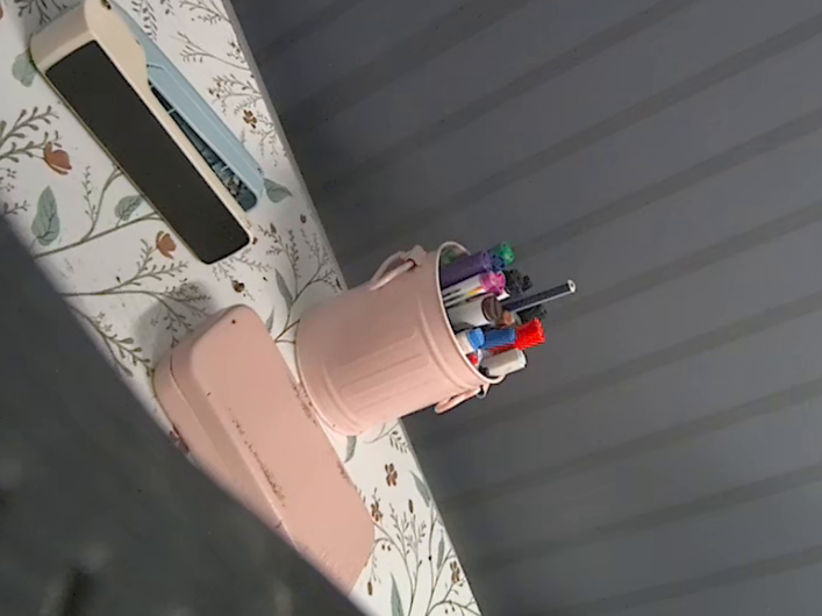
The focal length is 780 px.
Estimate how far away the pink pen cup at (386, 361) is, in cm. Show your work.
Physical size: about 8.4 cm
Edges: (356, 287), (408, 413)
Apparent size = sqrt((408 - 356)^2 + (413 - 287)^2) = 136 px
Depth = focal length * physical size / apparent size = 780 * 8.4 / 136 = 48.2 cm
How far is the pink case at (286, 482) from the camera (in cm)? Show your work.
Physical size: about 16.1 cm
Edges: (192, 335), (352, 585)
Apparent size = sqrt((352 - 192)^2 + (585 - 335)^2) = 297 px
Depth = focal length * physical size / apparent size = 780 * 16.1 / 297 = 42.3 cm
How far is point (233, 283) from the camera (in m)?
0.50
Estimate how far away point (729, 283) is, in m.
0.58
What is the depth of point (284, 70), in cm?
67.9
